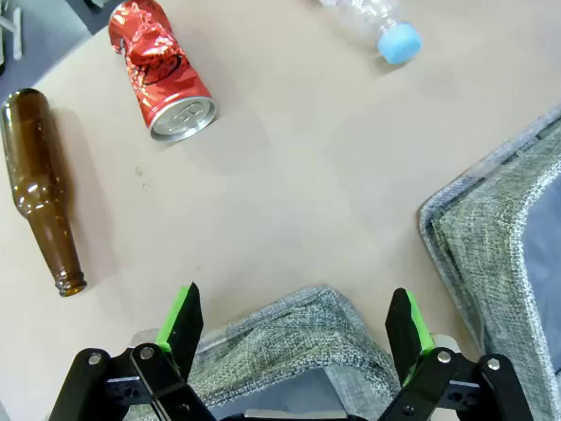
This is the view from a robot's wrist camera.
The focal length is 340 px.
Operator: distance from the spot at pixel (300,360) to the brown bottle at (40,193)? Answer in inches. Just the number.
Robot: 9.8
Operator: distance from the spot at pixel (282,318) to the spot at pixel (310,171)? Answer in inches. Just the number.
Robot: 4.1
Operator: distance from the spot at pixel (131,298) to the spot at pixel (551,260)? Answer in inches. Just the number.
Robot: 13.4
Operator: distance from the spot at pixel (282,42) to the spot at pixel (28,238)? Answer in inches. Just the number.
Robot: 11.8
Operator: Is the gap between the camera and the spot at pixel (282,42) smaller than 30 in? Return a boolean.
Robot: True
